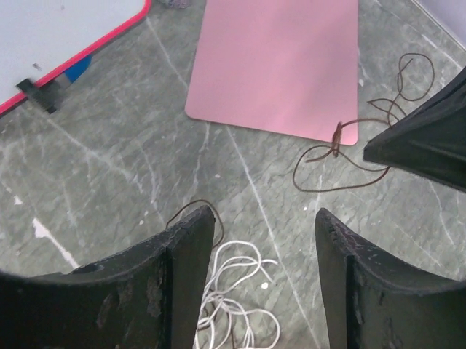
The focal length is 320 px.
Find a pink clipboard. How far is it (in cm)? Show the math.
Location: (274, 83)
Edge pixels: (193, 69), (357, 71)
Span in the image = √((357 - 193)² + (71 - 69)²) = 164 px
Actual span ≈ 22.3 cm
Depth = focal length · actual span / span in the image = 320 · 22.3 / 164 = 43.5 cm
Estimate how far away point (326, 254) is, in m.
0.114
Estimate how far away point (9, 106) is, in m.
0.298
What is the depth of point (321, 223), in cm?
12.5
